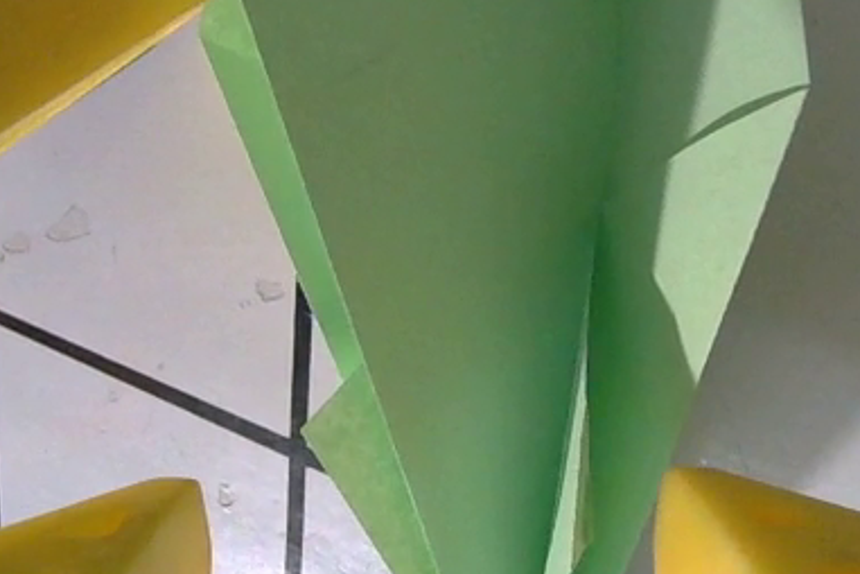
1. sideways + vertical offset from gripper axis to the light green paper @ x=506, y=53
right 0.8 centimeters, up 4.4 centimeters
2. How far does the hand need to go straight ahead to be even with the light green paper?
2.3 centimeters
